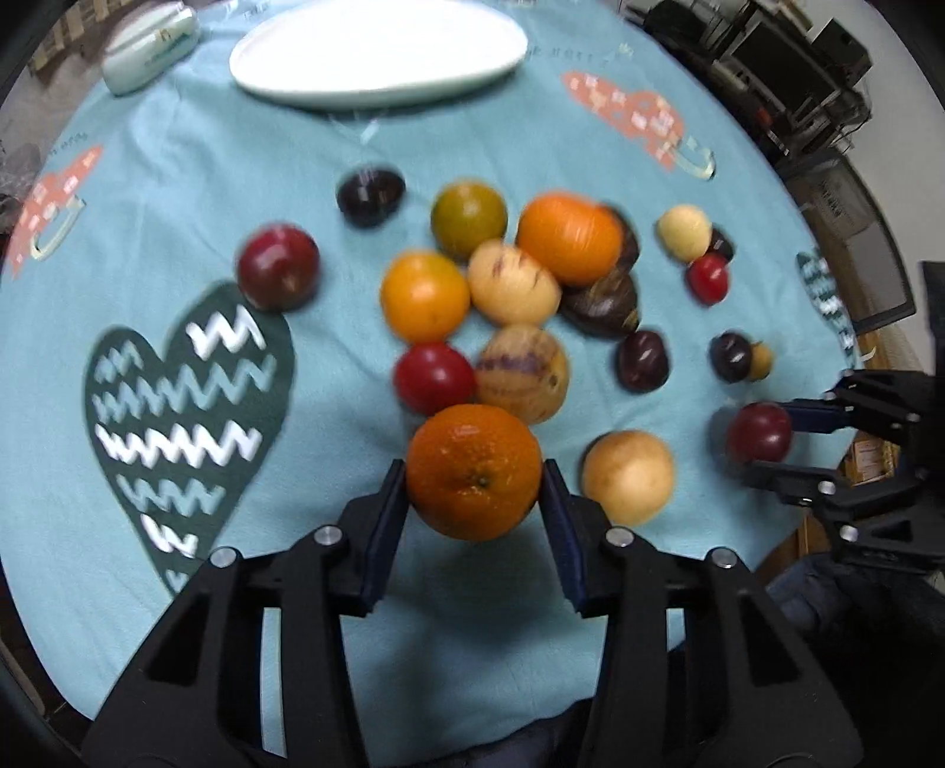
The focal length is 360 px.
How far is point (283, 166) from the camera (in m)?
0.171
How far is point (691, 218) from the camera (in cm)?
18.8
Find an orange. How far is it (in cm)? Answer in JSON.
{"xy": [473, 459], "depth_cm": 10.3}
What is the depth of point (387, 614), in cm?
12.4
